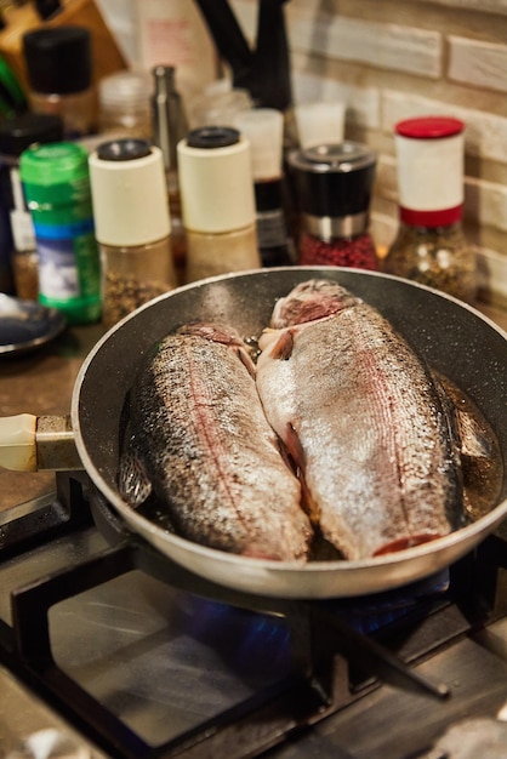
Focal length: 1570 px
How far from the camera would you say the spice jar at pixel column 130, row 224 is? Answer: 1.37 metres.
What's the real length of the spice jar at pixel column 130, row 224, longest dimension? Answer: 0.15 metres.
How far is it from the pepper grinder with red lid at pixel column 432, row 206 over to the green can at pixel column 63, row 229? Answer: 0.34 metres.
